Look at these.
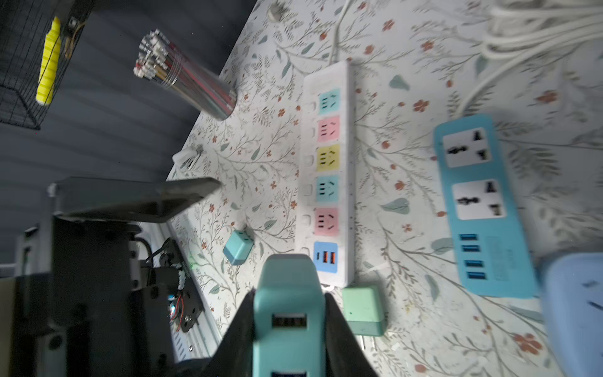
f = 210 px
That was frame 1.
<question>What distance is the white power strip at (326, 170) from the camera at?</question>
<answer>around 29.8 cm</answer>
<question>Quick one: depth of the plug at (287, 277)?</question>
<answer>around 8.5 cm</answer>
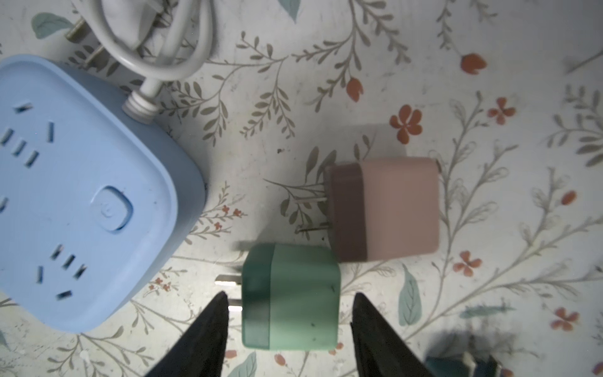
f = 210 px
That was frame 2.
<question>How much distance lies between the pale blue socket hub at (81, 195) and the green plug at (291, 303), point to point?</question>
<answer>around 10.0 cm</answer>
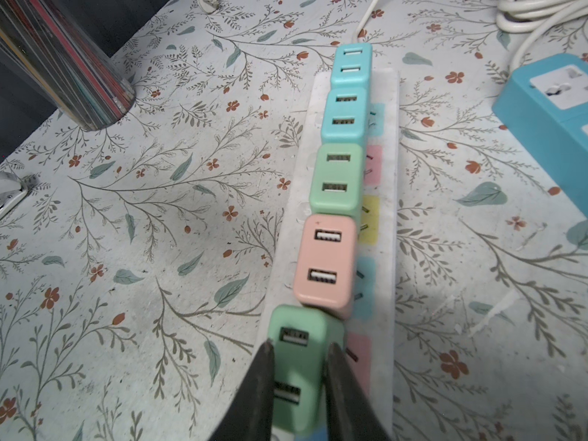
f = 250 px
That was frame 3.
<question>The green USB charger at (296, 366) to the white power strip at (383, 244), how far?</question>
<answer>around 9.0 cm</answer>
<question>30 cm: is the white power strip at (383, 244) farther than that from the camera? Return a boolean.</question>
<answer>false</answer>
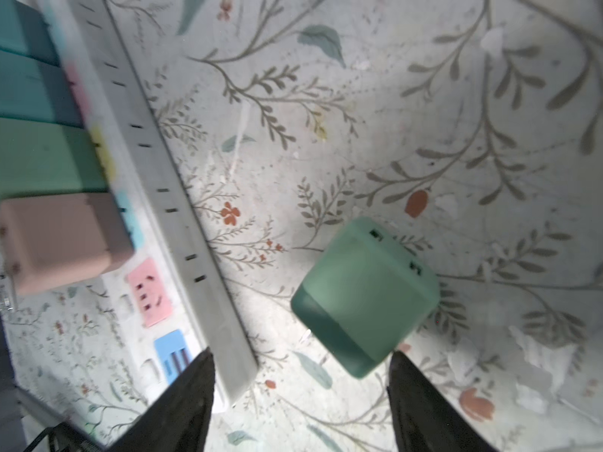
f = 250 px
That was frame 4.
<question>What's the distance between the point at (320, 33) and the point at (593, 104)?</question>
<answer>around 9.8 cm</answer>
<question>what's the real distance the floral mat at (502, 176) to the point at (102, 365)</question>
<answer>around 37.1 cm</answer>
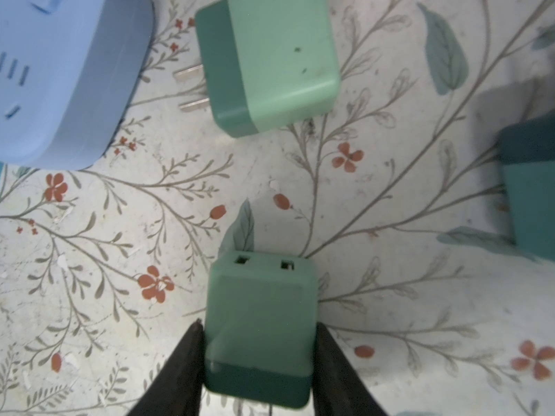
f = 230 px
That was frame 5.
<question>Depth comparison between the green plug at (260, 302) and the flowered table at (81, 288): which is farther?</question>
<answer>the flowered table</answer>
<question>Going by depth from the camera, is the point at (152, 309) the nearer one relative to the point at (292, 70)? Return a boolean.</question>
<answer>false</answer>
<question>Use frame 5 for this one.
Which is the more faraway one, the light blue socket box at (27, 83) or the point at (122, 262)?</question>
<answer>the point at (122, 262)</answer>
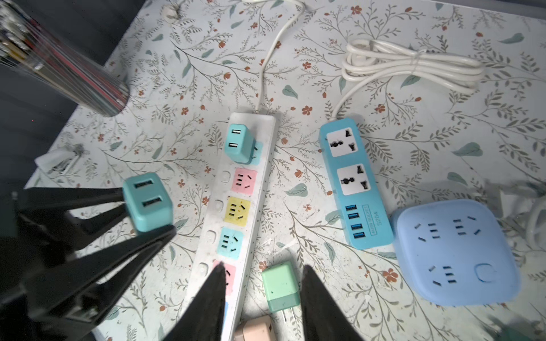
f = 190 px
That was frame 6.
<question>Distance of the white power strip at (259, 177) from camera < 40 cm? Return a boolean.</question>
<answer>true</answer>
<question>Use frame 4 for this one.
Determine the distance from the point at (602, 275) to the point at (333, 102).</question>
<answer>around 10.9 cm</answer>
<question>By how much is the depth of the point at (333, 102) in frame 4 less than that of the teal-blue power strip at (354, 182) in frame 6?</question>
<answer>13.3 cm</answer>
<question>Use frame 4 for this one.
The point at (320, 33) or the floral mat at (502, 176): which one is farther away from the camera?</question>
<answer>the point at (320, 33)</answer>
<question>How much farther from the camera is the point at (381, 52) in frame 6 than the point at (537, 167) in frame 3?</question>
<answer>9.1 cm</answer>
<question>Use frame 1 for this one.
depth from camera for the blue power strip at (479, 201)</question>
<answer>around 19.8 cm</answer>
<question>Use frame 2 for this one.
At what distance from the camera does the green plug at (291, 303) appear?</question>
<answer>around 9.5 cm</answer>
